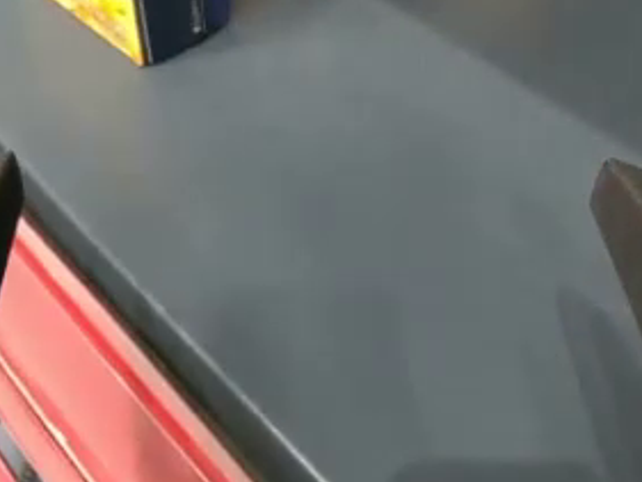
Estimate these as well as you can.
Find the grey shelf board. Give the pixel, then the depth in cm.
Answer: (446, 250), 20.2 cm
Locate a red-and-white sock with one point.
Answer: not in the image
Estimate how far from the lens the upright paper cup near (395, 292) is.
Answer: not in frame
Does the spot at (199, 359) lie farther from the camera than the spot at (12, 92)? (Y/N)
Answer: N
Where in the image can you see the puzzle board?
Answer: no puzzle board visible
